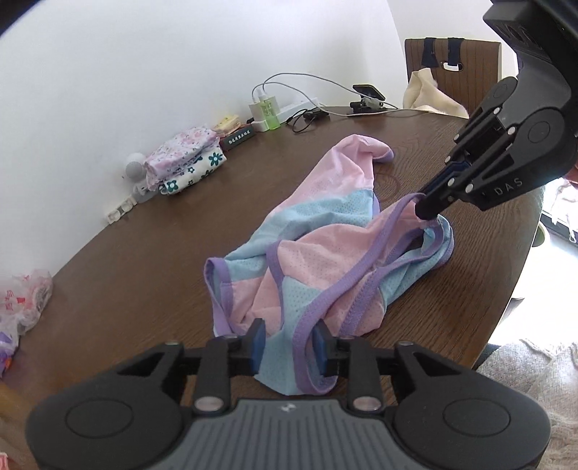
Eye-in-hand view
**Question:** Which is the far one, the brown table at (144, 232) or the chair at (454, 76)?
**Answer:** The chair, by depth.

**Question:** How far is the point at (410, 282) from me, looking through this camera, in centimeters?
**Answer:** Roughly 19.6 cm.

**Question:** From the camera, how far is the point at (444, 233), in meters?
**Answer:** 0.198 m from the camera.

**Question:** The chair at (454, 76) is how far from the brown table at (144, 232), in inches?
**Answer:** 41.1 in or so.

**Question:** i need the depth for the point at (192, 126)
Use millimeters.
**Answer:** The camera is 681 mm from the point at (192, 126).

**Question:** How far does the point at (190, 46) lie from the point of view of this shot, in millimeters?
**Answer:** Approximately 551 mm.

